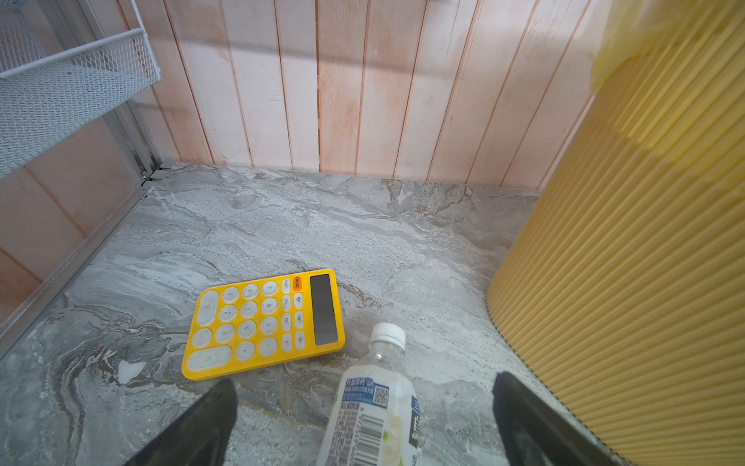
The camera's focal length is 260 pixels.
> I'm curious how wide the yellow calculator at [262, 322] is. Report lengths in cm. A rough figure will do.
Maybe 8 centimeters.
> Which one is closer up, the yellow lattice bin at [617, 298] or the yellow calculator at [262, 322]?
The closer one is the yellow lattice bin.
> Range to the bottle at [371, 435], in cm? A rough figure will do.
Estimated at 16 centimeters.
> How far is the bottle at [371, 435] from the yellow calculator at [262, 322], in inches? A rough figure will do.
5 inches or so.
